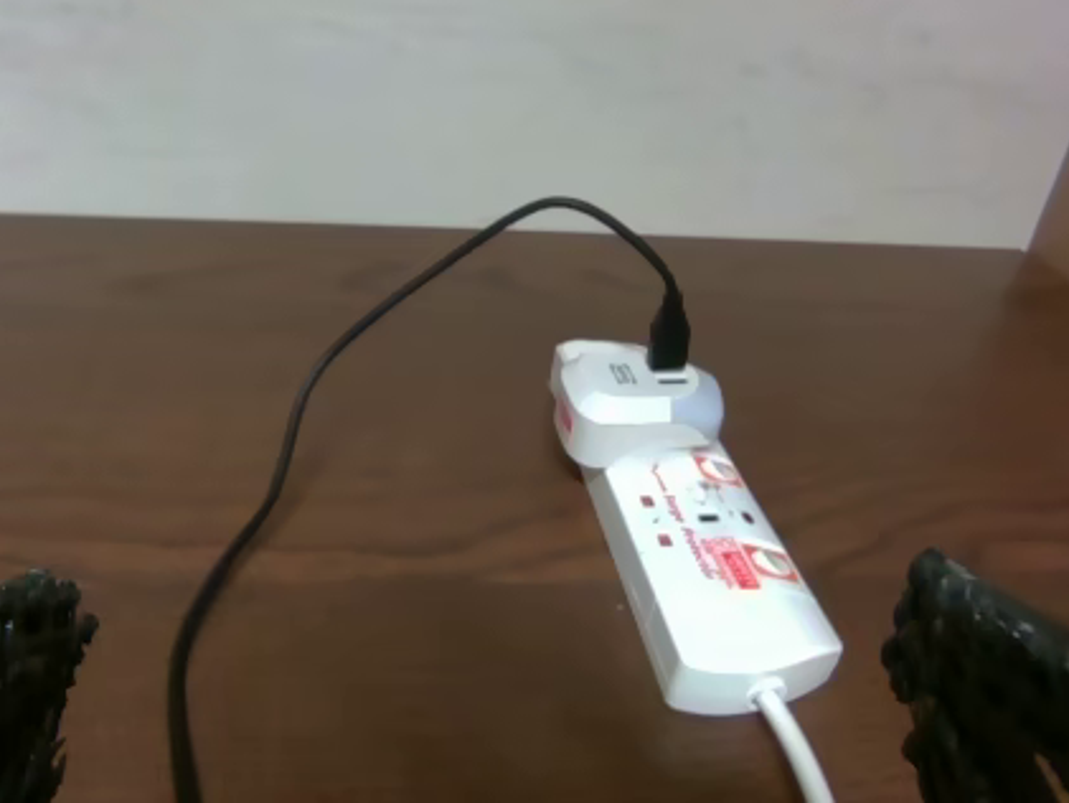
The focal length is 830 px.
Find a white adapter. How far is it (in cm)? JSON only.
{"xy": [740, 639], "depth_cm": 27.6}
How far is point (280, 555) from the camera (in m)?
0.329
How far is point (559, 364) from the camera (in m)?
0.392
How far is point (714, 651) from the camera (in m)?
0.274
